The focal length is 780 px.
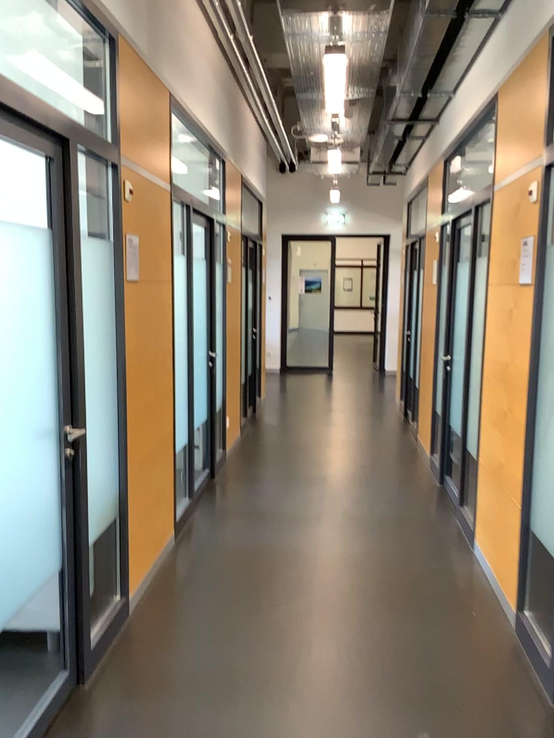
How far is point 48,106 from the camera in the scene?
2.52 m

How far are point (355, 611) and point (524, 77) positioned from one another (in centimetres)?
263

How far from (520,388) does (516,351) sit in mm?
167

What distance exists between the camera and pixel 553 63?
315 centimetres

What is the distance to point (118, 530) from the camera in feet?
11.8

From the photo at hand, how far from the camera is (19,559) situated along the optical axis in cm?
335

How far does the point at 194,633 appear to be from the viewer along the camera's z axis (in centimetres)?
348

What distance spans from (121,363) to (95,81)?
4.49ft

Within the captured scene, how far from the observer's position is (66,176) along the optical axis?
2.74 m

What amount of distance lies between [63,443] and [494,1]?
3.00 meters

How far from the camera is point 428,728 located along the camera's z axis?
8.92 feet

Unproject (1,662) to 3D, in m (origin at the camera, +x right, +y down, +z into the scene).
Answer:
(-1.13, 1.21, 3.17)

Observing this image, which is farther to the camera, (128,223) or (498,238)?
(498,238)

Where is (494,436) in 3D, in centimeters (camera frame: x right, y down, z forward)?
(112, 34, 396)

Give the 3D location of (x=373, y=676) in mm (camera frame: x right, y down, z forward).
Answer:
(389, 1237, 3075)

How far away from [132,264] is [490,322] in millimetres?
1829

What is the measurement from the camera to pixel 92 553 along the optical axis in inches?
126

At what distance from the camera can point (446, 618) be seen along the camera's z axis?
11.9ft

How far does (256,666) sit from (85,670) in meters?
0.69
